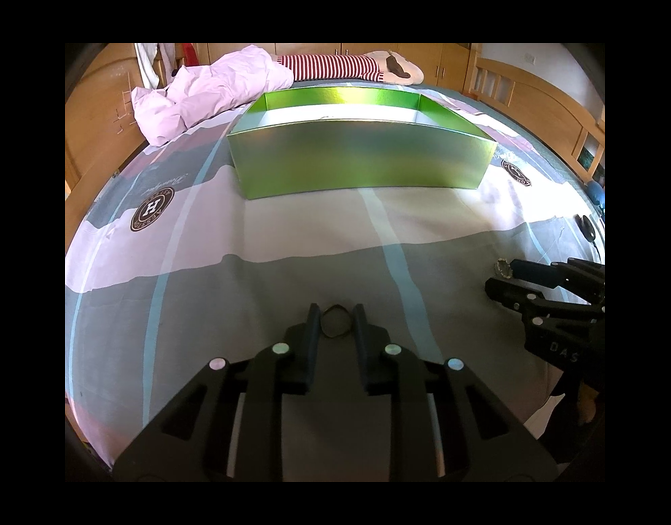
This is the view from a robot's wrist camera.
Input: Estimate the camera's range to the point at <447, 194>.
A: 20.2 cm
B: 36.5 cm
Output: A
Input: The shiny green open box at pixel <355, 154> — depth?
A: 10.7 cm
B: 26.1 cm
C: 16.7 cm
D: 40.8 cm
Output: C
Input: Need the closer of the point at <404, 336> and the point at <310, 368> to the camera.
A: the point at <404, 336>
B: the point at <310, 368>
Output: B
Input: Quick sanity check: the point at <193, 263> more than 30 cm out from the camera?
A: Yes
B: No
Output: B
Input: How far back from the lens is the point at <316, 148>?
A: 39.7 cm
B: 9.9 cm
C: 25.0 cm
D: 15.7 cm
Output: D
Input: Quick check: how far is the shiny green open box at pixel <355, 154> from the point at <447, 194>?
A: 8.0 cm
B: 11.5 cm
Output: B
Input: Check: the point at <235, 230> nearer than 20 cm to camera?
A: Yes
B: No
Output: A
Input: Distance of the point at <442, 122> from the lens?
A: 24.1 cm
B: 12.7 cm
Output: A
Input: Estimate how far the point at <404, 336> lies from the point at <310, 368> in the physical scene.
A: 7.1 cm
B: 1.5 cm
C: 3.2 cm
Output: A
